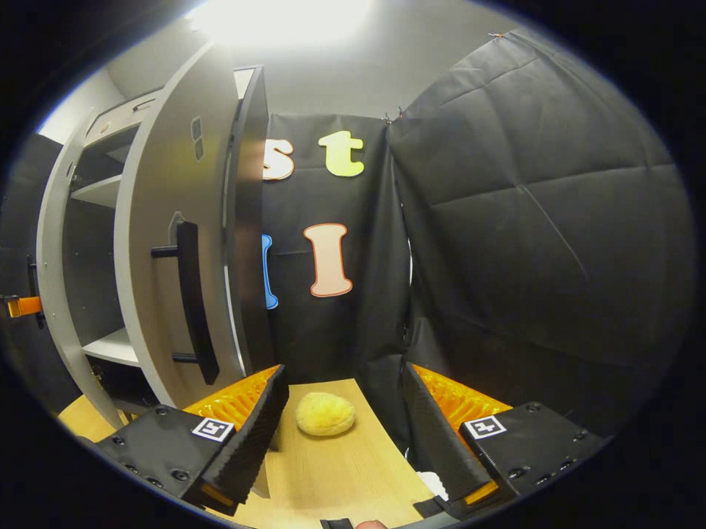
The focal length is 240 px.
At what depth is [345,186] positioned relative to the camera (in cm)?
99.1

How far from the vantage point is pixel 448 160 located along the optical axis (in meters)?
0.622

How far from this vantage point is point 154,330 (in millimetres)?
115

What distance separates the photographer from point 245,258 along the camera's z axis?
0.412 meters

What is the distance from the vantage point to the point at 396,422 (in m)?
0.932

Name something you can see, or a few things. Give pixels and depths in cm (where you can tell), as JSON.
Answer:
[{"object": "black cloth wall", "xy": [535, 256], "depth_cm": 38.9}, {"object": "wooden table", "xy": [343, 477]}]

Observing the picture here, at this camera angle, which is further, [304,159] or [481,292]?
[304,159]

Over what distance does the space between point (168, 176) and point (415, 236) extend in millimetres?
843

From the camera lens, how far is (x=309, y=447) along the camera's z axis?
43.7 cm

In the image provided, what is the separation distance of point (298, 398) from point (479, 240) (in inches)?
31.84

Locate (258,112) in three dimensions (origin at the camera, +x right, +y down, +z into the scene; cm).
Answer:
(-22.7, -42.6, 43.7)

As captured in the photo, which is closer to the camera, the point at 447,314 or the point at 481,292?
the point at 481,292

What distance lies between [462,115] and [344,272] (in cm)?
80.0

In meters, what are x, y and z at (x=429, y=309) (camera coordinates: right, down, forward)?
(0.295, 0.195, 0.861)

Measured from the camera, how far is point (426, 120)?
0.695m

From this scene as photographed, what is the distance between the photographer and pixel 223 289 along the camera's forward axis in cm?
32.8

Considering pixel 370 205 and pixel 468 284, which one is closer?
pixel 468 284

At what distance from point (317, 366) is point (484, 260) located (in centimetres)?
82.9
